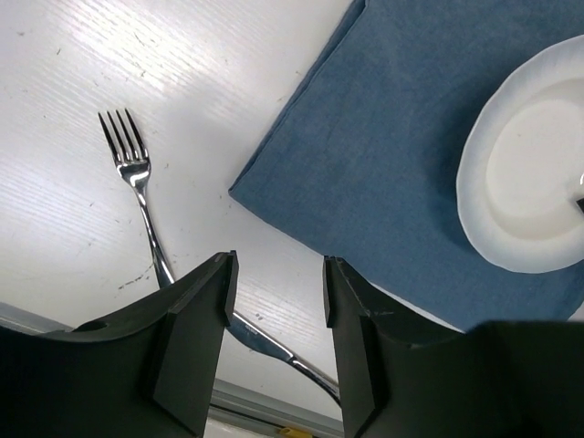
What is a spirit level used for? It is used to check whether a surface is perfectly horizontal or vertical.
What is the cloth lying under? A white dish.
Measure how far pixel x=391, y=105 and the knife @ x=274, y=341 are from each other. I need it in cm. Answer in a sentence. As the crow flies, pixel x=391, y=105 to the knife @ x=274, y=341 is 26.2 cm.
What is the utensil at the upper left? It is a metal fork.
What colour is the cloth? The cloth is blue.
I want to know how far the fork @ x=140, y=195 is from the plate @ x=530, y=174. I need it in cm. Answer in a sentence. The vector from the fork @ x=140, y=195 to the plate @ x=530, y=174 has a length of 39.1 cm.
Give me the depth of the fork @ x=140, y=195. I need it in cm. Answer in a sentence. The fork @ x=140, y=195 sits 29.8 cm from the camera.
